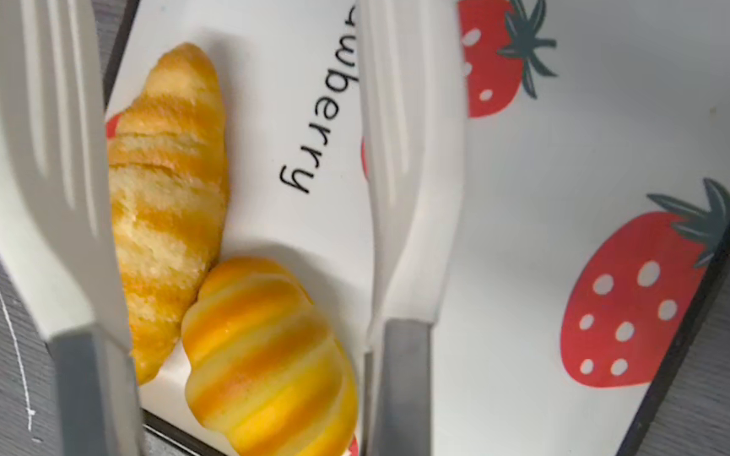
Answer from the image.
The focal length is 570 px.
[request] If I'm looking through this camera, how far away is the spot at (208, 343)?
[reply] 217 millimetres
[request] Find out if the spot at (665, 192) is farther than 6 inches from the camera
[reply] Yes
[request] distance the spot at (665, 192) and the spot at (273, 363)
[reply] 160 millimetres
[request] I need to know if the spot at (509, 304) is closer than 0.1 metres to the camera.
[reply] No
